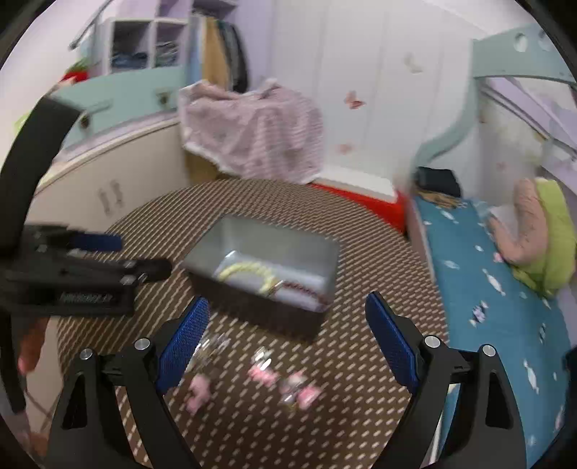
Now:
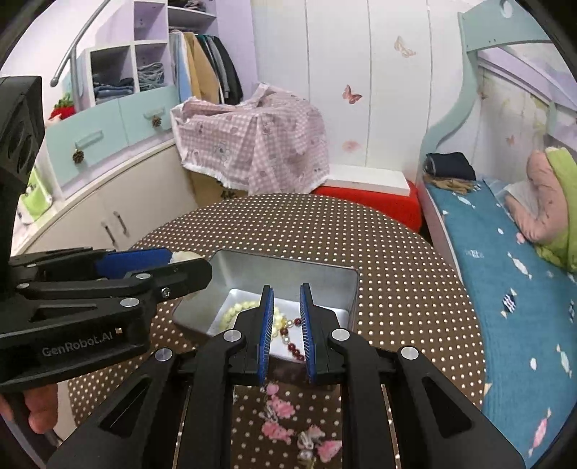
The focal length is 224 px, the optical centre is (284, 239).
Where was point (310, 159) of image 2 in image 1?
[305, 156]
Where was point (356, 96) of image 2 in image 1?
[357, 103]
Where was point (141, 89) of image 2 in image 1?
[155, 65]
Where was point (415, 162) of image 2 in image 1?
[405, 173]
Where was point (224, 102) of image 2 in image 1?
[231, 89]
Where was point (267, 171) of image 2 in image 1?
[263, 161]
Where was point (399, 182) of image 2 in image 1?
[386, 189]
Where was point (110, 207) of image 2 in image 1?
[108, 175]
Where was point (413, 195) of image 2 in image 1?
[398, 203]
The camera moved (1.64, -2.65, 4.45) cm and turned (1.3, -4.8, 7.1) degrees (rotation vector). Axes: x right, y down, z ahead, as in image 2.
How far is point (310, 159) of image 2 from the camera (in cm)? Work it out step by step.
Same point in image 1: (305, 156)
Lens distortion: small
Corrected for the turn = (305, 156) rotated by (-1.3, 4.8, -7.1) degrees = (314, 158)
Shift in x = 314 - 310 = 4 px, too small to triangulate
Depth ≈ 121.2 cm
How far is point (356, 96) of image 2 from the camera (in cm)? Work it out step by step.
Same point in image 1: (357, 103)
Lens distortion: too large to triangulate
Depth ≈ 117.4 cm
